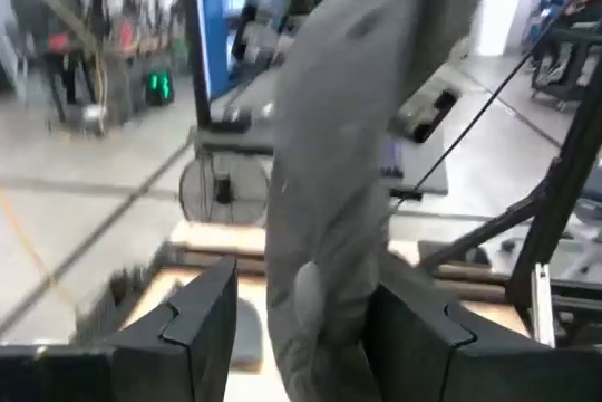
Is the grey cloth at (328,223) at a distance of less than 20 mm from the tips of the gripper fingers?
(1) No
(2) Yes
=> 1
